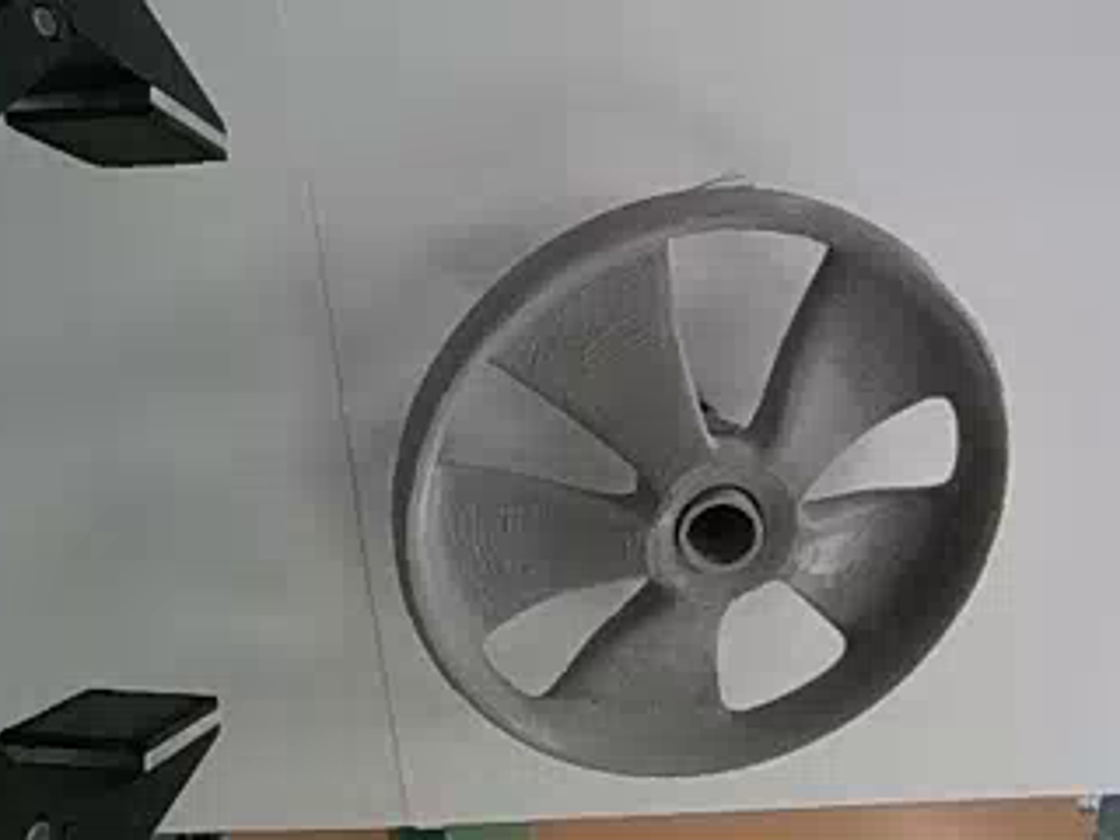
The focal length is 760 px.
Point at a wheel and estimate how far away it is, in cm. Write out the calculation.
Position in the image: (512, 537)
Edges: (476, 706), (923, 259)
Size in the image = √((923 - 476)² + (706 - 259)²) = 632 px
Physical size ≈ 27.5 cm
Distance = focal length · physical size / size in the image = 760 · 27.5 / 632 = 33.1 cm
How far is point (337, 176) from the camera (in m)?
0.388
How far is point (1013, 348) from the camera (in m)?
0.425
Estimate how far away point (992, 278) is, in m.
0.411
